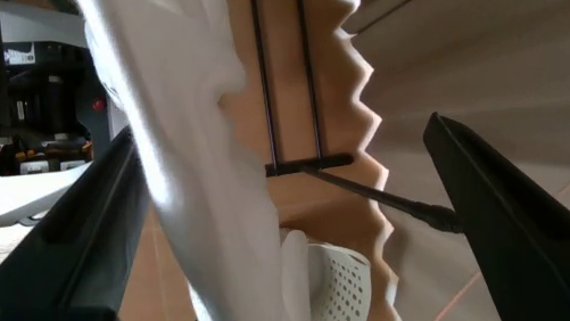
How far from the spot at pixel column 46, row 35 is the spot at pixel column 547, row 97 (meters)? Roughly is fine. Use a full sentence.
The distance from the spot at pixel column 547, row 97 to the spot at pixel column 46, row 35 is 1.13 m.
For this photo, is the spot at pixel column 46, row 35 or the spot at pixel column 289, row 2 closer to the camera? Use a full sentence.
Of the spot at pixel column 46, row 35 and the spot at pixel column 289, row 2, the one in front from the camera's view is the spot at pixel column 46, row 35.
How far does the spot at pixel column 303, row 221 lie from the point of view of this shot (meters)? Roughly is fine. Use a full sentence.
From the lens, the spot at pixel column 303, row 221 is about 1.36 m away.
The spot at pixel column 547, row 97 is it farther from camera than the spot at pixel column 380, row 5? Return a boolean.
False
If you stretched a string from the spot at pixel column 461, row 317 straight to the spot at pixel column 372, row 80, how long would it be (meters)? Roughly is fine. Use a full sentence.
The straight-line distance between the spot at pixel column 461, row 317 and the spot at pixel column 372, row 80 is 0.80 m.
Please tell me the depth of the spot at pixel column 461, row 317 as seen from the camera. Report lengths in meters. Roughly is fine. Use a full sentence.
Looking through the camera, the spot at pixel column 461, row 317 is about 1.08 m away.
